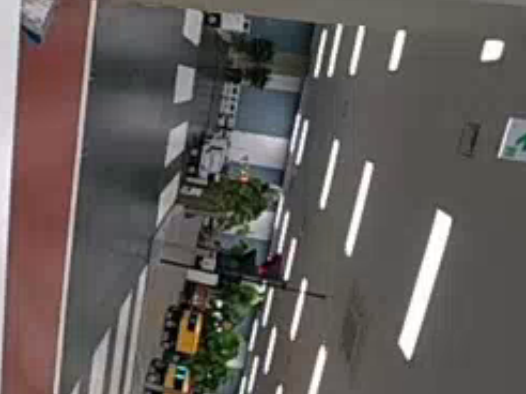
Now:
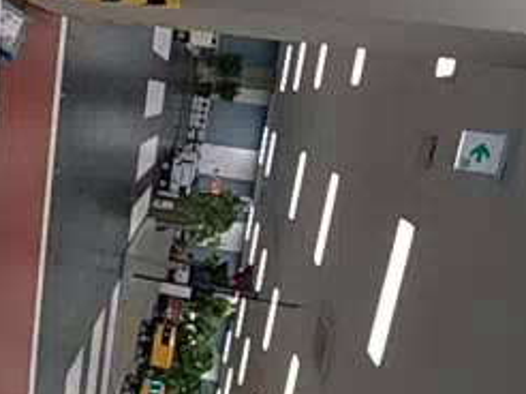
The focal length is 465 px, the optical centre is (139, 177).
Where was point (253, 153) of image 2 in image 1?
[284, 140]
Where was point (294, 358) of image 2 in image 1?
[321, 349]
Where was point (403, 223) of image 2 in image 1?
[440, 215]
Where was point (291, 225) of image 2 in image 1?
[322, 214]
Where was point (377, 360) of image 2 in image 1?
[409, 355]
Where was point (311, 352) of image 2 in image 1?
[339, 343]
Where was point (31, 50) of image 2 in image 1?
[59, 33]
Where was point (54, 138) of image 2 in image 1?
[82, 122]
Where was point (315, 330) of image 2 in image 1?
[344, 322]
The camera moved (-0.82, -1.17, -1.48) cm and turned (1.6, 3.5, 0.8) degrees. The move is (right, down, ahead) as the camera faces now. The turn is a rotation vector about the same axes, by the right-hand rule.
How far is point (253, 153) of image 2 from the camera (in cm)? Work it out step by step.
Same point in image 1: (284, 140)
Lens distortion: small
Corrected for the turn = (284, 140) rotated by (-1.6, -3.5, -0.8) degrees = (253, 152)
Shift in y = 152 - 153 = -1 px, too small to triangulate
Depth by eye ≈ 1151.2 cm
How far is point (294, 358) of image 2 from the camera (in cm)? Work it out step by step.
Same point in image 1: (321, 349)
Lens distortion: small
Corrected for the turn = (321, 349) rotated by (-1.6, -3.5, -0.8) degrees = (293, 358)
Shift in x = 293 - 294 = -1 px, too small to triangulate
Depth by eye ≈ 651.2 cm
